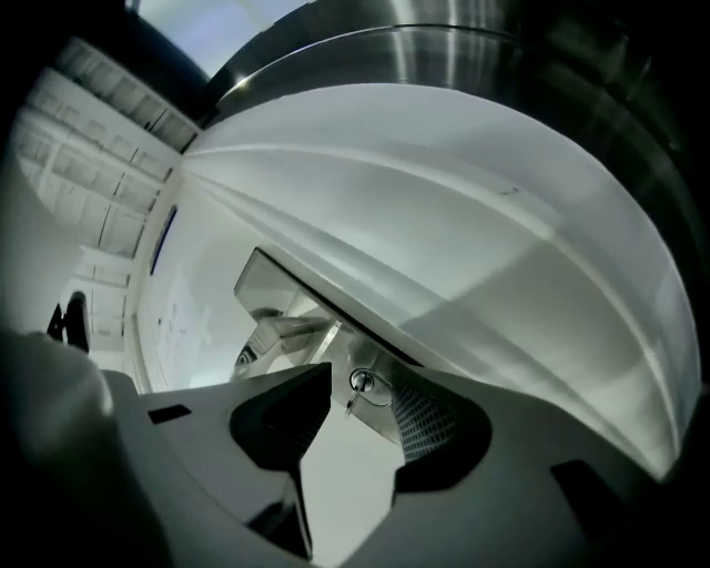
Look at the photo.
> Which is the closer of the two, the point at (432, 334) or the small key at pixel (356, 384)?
The point at (432, 334)
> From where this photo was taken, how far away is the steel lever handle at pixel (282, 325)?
11.0 centimetres
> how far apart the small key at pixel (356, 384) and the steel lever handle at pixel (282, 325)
7.7 centimetres
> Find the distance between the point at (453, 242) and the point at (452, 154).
7.4 centimetres
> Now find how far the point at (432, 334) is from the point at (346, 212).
10.6 centimetres
